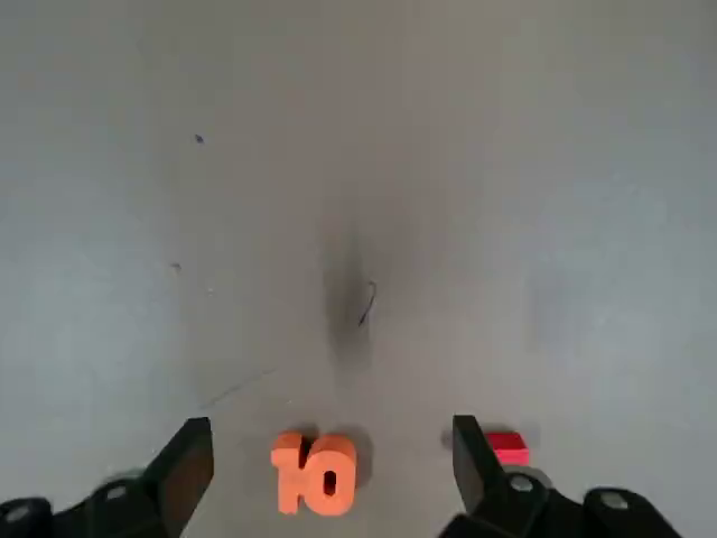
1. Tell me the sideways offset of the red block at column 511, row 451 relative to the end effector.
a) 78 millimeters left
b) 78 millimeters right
b) 78 millimeters right
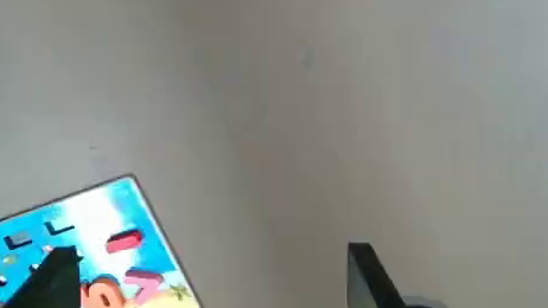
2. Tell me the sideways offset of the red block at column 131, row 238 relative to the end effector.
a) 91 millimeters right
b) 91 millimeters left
b) 91 millimeters left
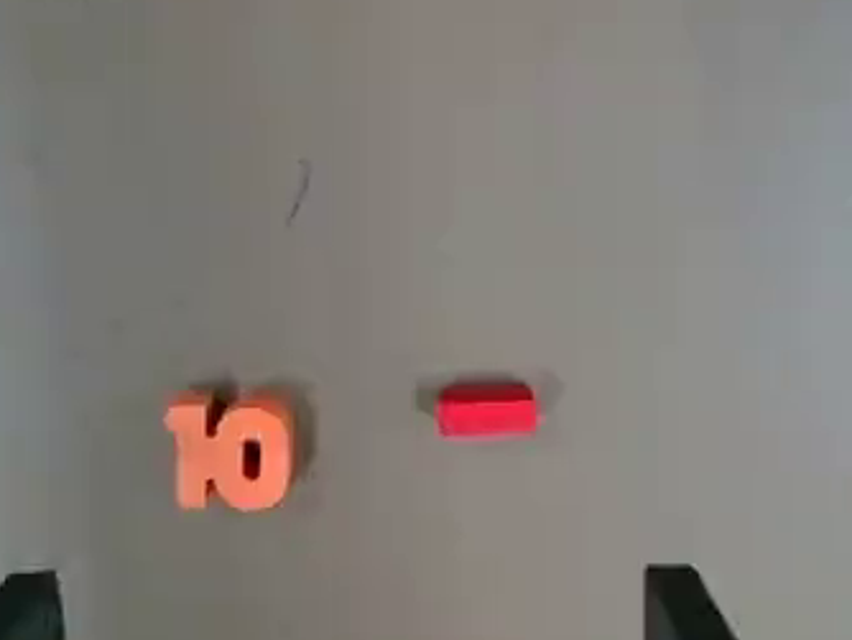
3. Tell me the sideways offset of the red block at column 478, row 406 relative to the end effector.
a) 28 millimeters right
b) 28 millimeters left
a) 28 millimeters right
